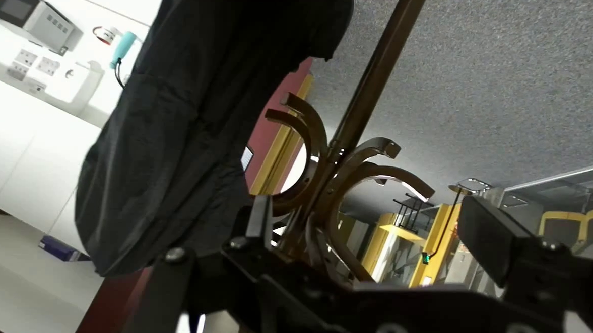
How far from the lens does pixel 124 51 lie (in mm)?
2227

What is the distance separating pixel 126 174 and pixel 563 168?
13.013 feet

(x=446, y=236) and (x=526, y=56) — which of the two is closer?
(x=526, y=56)

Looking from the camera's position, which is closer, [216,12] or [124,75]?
[216,12]

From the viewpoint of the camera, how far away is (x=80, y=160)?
7.377 feet

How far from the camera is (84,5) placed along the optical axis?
7.185 ft

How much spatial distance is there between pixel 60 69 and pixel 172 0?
2.92 meters

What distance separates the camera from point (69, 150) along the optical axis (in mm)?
2269

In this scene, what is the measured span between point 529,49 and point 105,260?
2.50 meters

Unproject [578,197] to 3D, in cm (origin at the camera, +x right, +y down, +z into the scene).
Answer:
(276.0, 30.9, 336.6)

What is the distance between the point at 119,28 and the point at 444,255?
4913mm

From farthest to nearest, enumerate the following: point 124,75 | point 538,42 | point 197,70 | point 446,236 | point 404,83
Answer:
point 446,236
point 404,83
point 124,75
point 538,42
point 197,70

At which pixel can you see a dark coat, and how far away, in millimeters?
[182, 136], 303 millimeters

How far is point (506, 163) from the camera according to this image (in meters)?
3.68

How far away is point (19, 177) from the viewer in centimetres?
224.6

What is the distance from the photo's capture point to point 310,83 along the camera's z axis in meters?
3.90

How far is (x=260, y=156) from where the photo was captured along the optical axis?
3.11m

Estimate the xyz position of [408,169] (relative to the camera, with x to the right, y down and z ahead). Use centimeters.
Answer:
(173.5, 4.4, 533.3)
